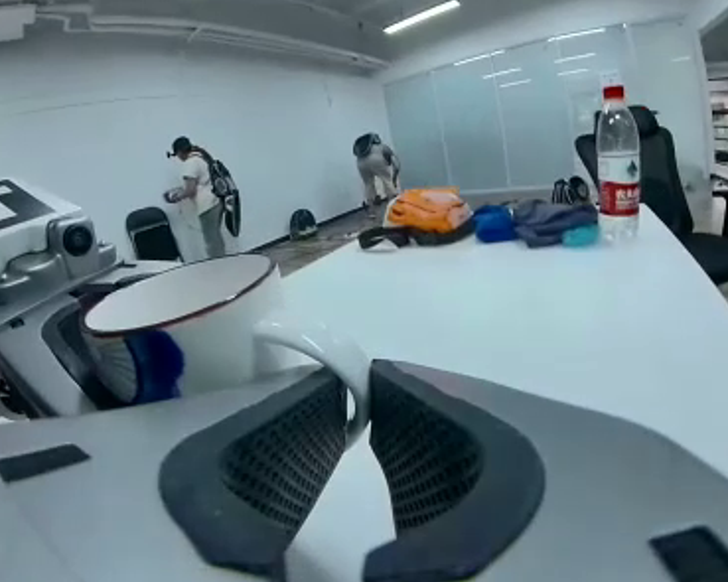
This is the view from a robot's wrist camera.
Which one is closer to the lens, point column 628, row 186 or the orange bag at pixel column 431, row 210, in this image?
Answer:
point column 628, row 186
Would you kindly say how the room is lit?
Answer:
The room is lit by bright strip lights on the ceiling.
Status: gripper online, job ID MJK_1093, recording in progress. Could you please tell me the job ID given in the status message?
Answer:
MJK_1093
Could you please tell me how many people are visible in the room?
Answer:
There are two people visible.
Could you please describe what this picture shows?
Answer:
A gripper with two dark, textured jaws holds a white mug by its handle near a white table with a plastic bottle and some colourful fabric items, while two people stand and bend near the wall of a large room.
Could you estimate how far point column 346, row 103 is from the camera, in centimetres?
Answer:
458
